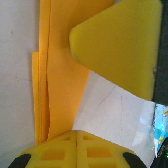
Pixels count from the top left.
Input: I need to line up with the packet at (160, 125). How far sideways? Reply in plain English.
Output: From here, 13.4 centimeters right.
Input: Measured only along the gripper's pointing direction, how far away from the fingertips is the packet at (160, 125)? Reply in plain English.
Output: About 10.8 centimeters.
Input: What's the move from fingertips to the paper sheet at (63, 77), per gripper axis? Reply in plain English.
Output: 0.8 centimeters left, 4.1 centimeters up and 0.2 centimeters forward.
